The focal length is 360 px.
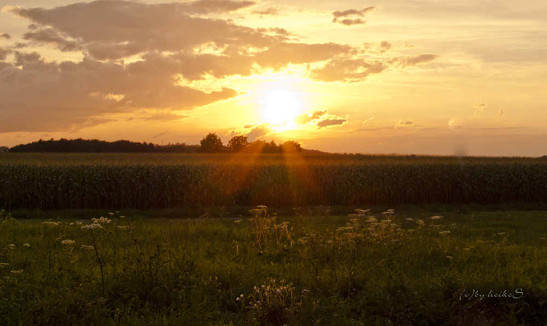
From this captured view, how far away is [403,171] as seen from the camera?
69.2 ft

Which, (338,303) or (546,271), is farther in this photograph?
(546,271)

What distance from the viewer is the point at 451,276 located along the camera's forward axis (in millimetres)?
5812

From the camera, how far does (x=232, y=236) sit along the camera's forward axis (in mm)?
9195

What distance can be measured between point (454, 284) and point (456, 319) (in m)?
0.83

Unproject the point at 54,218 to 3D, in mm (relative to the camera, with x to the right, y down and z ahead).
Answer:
(-8788, 2238, 14406)

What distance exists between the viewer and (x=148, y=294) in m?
5.13

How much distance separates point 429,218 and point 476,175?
10.5m

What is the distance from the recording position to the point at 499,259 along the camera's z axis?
7.34 meters

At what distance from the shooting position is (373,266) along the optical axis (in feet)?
21.6

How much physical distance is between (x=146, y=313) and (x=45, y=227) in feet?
22.1

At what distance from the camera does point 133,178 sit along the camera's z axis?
18.0 m

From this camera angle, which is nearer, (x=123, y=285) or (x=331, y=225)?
(x=123, y=285)

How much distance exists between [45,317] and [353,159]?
31.6 metres

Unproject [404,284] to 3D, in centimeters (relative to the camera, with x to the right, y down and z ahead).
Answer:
(195, 182, 534)

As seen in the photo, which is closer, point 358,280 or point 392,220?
point 358,280

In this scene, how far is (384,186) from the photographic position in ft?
67.1

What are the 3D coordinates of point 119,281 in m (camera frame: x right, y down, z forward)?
(-2.30, 1.77, 5.36)

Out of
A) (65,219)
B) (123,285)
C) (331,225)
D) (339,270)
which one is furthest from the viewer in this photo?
(65,219)

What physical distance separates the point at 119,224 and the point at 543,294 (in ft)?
33.2

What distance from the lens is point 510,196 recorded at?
22.2m

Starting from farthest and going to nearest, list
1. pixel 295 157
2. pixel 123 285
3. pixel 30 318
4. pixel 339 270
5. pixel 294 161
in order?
pixel 295 157 > pixel 294 161 > pixel 339 270 > pixel 123 285 > pixel 30 318

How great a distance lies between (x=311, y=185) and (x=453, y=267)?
13.0 metres
